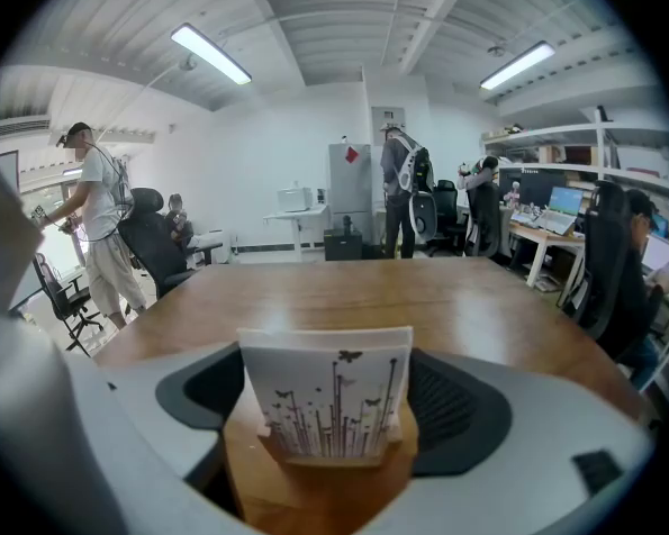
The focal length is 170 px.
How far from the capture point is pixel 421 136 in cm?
192.3

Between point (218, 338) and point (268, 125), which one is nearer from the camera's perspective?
point (218, 338)

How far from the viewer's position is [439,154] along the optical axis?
2.12 metres

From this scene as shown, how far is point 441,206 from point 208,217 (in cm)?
403.1

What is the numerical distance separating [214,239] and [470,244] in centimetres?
340.0

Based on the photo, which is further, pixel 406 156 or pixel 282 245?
pixel 282 245

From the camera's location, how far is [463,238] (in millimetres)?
2365

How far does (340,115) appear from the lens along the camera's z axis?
199.4 cm

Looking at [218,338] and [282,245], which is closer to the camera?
[218,338]

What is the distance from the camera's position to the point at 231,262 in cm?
255.6

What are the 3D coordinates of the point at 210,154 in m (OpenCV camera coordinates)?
(-2.161, -1.992, 2.215)

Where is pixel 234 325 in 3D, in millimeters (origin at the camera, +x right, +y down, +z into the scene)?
(-187, 110, 282)

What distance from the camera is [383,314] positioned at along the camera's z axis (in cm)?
30.4

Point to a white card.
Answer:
[326, 398]

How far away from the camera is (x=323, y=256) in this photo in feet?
7.97

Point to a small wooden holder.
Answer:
(326, 461)

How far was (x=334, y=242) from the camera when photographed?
1.78 meters

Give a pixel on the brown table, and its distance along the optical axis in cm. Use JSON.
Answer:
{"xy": [337, 297], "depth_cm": 36.3}

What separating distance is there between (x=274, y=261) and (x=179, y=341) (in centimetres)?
235.0

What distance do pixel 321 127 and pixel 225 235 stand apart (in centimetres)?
237.6
